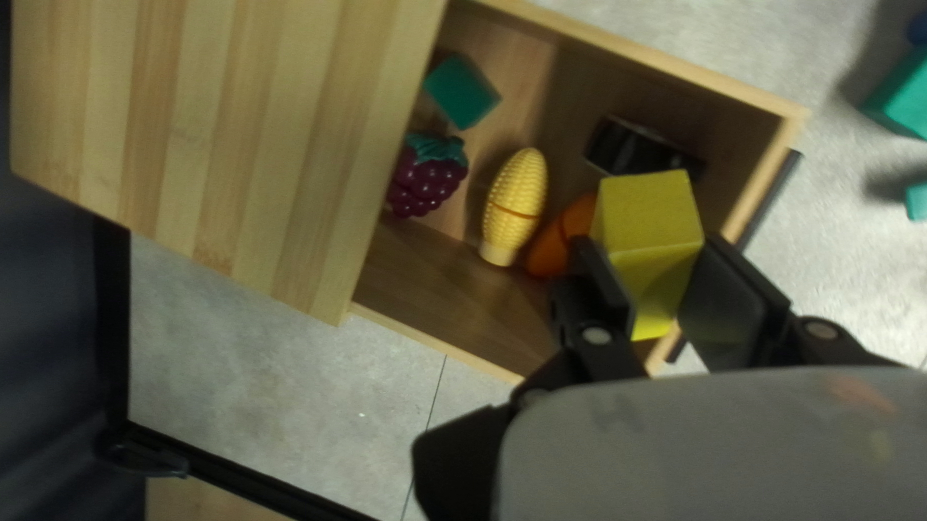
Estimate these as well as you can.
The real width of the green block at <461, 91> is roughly 40 mm.
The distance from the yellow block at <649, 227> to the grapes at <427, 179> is 198 mm.
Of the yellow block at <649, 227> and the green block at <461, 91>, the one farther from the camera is the green block.
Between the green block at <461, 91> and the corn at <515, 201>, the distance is 72 mm.
